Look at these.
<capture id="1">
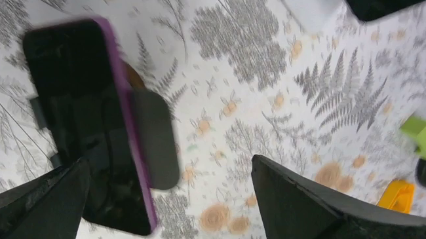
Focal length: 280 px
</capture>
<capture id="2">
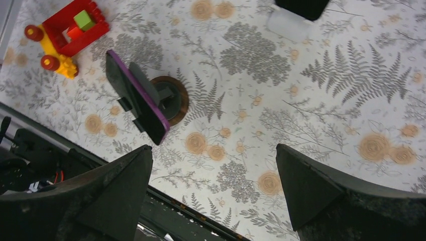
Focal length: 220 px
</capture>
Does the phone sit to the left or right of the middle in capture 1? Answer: left
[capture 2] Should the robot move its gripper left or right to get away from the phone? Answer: right
